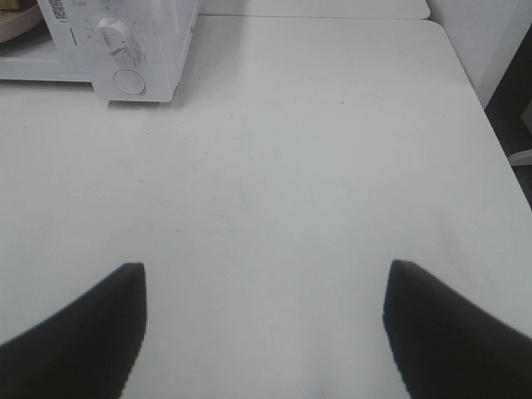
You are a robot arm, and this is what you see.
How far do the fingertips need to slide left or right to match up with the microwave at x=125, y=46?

5.6 inches to the left or so.

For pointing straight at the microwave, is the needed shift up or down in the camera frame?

Move up in the image.

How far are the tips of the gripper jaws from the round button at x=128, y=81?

approx 17.3 inches

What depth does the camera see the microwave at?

17.5 inches or so.

